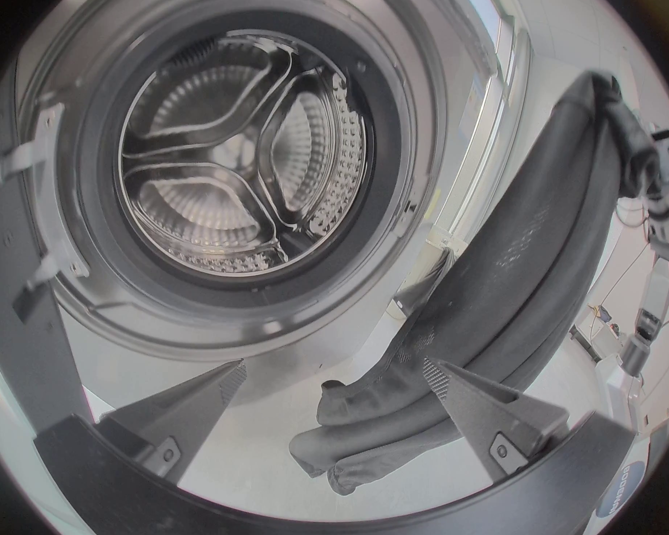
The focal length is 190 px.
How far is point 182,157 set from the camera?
26.6 cm

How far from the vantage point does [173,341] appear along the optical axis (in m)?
0.163

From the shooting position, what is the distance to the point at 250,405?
35.5 centimetres

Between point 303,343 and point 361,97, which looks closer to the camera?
point 361,97

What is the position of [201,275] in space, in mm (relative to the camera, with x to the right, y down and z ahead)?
(-168, 10, 209)

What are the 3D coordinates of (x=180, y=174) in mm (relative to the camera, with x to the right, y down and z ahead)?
(-307, -187, 287)

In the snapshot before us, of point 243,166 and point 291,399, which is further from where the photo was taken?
point 291,399

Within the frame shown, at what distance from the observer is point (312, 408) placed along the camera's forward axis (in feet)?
1.307

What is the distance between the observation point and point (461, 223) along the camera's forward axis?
1680 millimetres

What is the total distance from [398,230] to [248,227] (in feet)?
1.196

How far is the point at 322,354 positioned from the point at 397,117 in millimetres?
422

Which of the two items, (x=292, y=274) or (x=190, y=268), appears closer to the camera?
(x=190, y=268)

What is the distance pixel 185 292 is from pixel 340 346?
1.133 feet

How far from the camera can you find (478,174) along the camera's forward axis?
1450 millimetres

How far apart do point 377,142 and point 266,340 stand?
1.009 feet

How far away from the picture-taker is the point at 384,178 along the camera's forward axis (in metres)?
0.237

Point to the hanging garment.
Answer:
(491, 301)

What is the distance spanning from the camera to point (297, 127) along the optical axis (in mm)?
372
